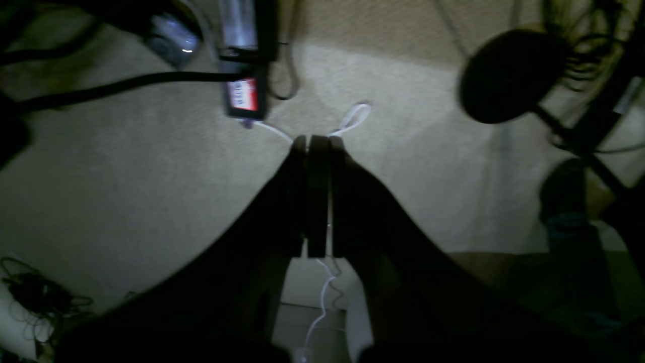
Report the depth value at pixel x=480, y=45. In centimeters, please.
32.2cm.
please estimate depth for pixel x=454, y=101
In centimeters, please.
36.6cm.
What's the length of the vector from pixel x=454, y=101 to pixel x=480, y=45? In centimeters, please.
7.0cm.
